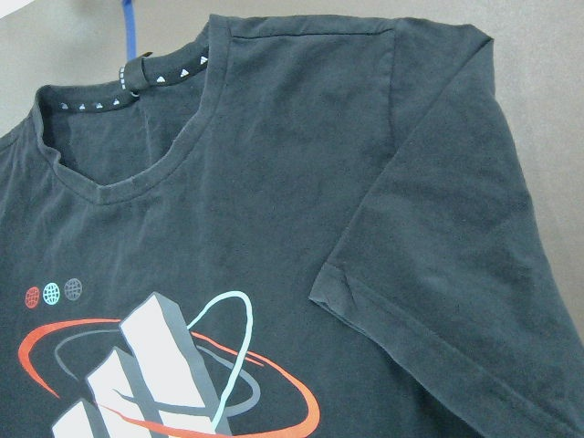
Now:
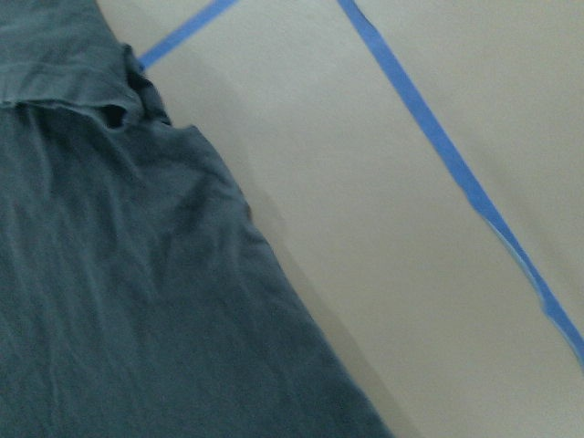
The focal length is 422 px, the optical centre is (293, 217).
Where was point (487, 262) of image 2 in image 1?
out of view
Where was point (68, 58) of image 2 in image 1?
[532, 389]
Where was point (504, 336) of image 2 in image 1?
out of view
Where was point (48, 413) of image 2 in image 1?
out of view
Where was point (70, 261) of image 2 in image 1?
out of view
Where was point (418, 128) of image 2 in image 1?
out of view
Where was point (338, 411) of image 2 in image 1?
out of view
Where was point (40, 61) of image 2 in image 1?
[478, 358]
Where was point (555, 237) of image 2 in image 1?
out of view
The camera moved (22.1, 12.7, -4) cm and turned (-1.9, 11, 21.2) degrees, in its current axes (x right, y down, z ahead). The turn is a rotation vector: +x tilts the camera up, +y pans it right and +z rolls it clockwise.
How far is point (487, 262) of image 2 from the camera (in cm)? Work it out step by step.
Same point in image 1: out of view, so can't triangulate
Estimated depth ≈ 22.6 cm
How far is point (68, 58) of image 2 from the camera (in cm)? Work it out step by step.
Same point in image 1: (532, 389)
Lens distortion: small
With the camera's turn undone = (532, 389) rotated by (1.9, -11, -21.2) degrees = (472, 284)
Shift in x = 472 - 68 = 404 px
Pixels from centre = 472 - 293 = 179 px
Depth = (focal length × move right - pixels from centre × move ahead) / shift = (422 × 22.1 - 179 × (-4)) / 404 = (9326.2 - (-716)) / 404 = 10042.2 / 404 = 24.9 cm
